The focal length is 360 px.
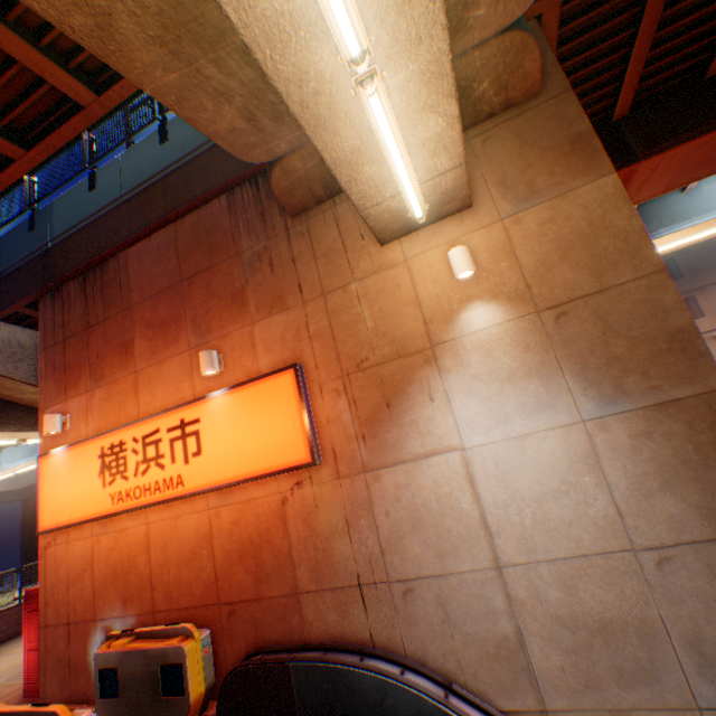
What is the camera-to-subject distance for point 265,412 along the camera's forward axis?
5.97 metres

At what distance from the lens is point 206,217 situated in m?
7.55

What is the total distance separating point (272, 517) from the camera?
5.82 metres

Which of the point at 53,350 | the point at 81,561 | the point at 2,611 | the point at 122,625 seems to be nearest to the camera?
the point at 122,625

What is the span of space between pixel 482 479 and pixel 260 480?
3.56 meters

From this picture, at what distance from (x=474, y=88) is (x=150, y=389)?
7766mm

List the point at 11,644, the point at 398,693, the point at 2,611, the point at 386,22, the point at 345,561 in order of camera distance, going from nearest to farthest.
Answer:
the point at 386,22, the point at 398,693, the point at 345,561, the point at 11,644, the point at 2,611

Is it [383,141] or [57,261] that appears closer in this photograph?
[383,141]

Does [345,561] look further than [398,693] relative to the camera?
Yes

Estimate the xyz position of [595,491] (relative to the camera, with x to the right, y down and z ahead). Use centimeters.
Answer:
(286, 161, 430)

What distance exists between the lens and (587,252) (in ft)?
15.6

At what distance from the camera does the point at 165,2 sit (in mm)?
3084

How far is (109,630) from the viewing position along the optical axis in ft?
21.8

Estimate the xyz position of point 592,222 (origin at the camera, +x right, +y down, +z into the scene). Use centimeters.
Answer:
(315, -183, 481)

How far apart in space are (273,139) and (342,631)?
7153 millimetres

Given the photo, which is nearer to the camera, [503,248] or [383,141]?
[383,141]

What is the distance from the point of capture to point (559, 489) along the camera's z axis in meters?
4.44

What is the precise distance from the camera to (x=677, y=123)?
7746mm

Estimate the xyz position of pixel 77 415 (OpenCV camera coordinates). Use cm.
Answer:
(-626, 129, 799)

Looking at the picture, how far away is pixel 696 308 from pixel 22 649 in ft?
125

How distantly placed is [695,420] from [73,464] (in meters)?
10.5

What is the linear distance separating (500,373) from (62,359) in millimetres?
9719

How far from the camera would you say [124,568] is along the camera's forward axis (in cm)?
677
